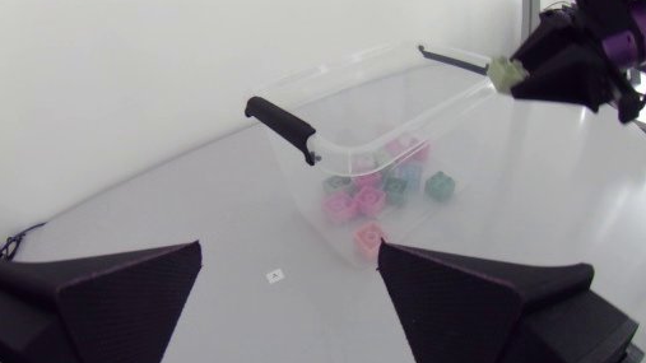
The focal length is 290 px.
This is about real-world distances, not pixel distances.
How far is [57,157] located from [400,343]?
26.41 inches

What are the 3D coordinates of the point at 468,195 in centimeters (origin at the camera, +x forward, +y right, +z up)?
(37.5, 20.8, -2.1)

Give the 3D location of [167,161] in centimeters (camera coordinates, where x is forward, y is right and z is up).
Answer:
(55.5, -33.2, 4.3)

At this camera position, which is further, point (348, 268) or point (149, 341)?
point (348, 268)

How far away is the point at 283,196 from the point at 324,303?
0.184 m

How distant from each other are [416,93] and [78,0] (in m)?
0.599

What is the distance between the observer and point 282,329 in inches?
10.56

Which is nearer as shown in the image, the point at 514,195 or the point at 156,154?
the point at 514,195

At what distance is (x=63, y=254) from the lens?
0.362 metres

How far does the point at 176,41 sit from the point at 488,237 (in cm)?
59.8

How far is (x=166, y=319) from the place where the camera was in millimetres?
70

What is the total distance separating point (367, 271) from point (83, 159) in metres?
0.577

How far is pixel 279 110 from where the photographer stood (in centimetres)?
23.0

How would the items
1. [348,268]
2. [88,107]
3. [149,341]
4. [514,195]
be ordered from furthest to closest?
[88,107] → [514,195] → [348,268] → [149,341]

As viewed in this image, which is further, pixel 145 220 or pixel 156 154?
pixel 156 154

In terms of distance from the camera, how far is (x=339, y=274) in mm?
314

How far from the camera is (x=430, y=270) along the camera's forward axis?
0.074m

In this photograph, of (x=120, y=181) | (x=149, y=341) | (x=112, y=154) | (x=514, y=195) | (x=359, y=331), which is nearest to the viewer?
(x=149, y=341)

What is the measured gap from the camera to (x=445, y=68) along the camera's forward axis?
358 millimetres

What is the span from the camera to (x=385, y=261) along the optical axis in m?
0.104

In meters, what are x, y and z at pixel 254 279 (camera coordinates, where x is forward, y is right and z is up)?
(0.319, -0.079, -0.116)

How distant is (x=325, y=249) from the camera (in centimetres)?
34.3

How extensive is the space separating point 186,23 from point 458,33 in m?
0.837
